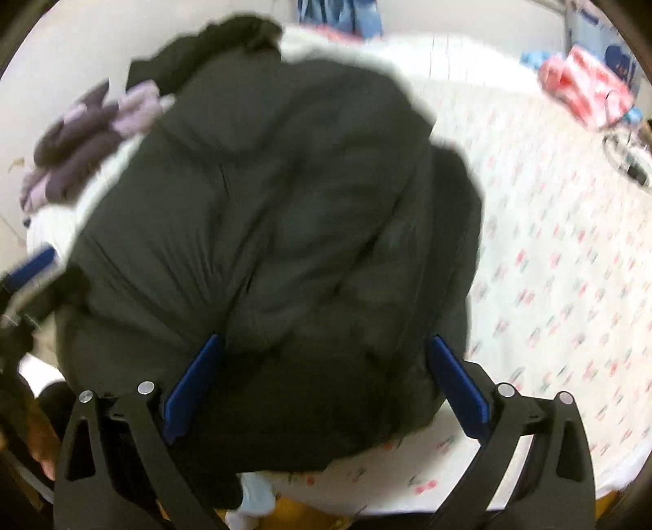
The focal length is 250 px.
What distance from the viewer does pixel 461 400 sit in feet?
0.230

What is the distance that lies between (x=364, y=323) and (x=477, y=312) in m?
0.118

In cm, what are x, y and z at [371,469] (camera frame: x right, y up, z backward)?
(3.0, -12.7, -11.5)

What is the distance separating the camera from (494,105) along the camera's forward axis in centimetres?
35.0

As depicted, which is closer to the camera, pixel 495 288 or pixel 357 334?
pixel 357 334

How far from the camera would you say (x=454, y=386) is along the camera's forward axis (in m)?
0.078

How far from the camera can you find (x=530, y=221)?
201 millimetres

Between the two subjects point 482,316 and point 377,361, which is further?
point 482,316

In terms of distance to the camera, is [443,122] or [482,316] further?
[443,122]

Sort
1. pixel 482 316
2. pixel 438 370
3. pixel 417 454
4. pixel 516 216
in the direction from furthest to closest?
pixel 516 216
pixel 482 316
pixel 417 454
pixel 438 370

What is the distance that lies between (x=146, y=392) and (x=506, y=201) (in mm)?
333

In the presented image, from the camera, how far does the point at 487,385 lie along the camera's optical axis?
0.213 feet

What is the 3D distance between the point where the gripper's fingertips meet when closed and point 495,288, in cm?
15.1

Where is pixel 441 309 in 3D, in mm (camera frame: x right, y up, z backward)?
(60, -23, -117)

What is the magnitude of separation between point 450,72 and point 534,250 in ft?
1.955

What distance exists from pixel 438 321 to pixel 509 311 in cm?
10.3

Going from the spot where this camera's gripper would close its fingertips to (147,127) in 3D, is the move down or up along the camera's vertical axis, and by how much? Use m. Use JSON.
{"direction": "up", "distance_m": 0.329}

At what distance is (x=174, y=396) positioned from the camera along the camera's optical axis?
0.061 m

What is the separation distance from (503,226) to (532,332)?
11.5cm

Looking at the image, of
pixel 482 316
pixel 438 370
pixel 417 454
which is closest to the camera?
pixel 438 370

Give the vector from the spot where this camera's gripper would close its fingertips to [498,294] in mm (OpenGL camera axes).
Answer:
(144, 12, -42)

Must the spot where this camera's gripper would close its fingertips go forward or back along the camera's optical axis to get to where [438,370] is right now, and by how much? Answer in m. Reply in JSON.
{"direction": "back", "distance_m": 0.036}

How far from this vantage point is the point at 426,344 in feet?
0.353

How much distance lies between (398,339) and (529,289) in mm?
155

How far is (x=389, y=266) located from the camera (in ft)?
0.390

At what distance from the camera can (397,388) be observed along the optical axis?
0.101 m

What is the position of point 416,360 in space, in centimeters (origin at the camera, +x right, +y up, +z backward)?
(4.3, -4.4, -10.5)
